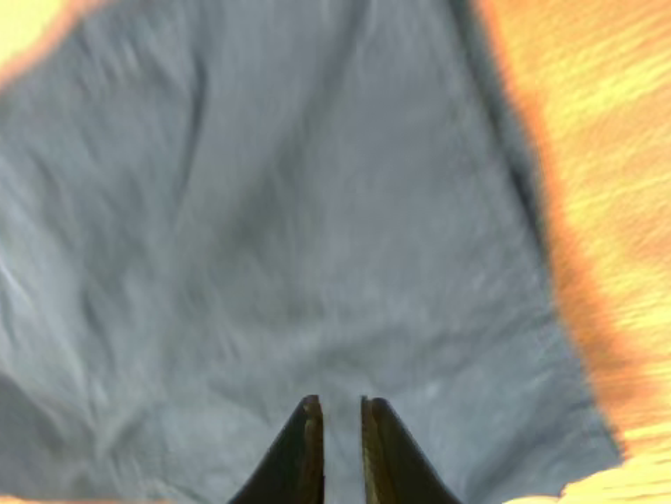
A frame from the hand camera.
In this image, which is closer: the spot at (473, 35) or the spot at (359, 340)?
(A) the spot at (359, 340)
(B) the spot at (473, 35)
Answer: (B)
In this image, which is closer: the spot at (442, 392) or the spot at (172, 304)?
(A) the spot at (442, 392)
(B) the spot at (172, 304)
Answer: (A)
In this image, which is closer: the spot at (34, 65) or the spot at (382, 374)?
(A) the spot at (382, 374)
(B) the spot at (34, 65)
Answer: (A)
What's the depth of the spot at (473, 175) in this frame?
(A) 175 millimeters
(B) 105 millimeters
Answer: (A)
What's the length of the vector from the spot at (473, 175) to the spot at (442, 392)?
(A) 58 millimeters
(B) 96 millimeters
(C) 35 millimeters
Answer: (B)
